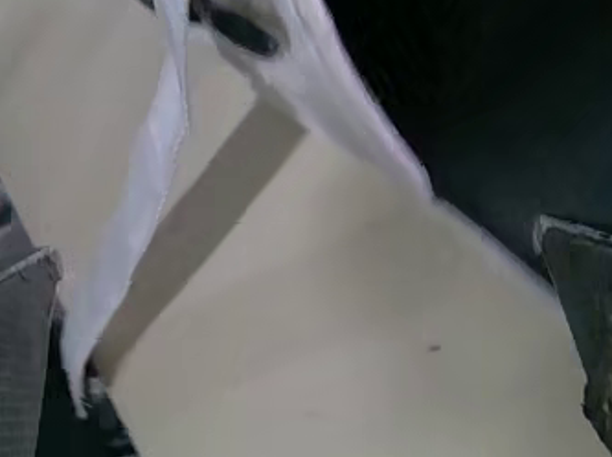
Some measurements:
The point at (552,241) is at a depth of 4 inches.
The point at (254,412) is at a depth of 8 inches.
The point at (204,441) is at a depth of 8 inches.
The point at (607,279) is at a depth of 3 inches.
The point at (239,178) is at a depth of 9 inches.
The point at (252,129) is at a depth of 9 inches.
